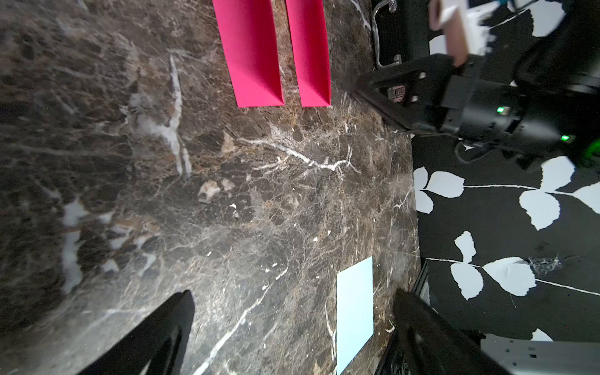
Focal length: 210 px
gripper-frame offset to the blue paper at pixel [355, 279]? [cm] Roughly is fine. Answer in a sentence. Move the gripper 9 cm to the right, 17 cm down and 15 cm forward.
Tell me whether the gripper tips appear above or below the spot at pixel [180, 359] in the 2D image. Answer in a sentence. The gripper tips appear above the spot at pixel [180, 359] in the 2D image.
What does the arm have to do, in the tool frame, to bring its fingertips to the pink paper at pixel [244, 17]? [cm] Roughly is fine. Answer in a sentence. The TCP reaches the pink paper at pixel [244, 17] after a tool-frame translation of 4 cm to the left, 12 cm up and 15 cm forward.
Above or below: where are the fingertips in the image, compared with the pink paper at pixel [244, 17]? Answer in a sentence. In the image, the fingertips are below the pink paper at pixel [244, 17].
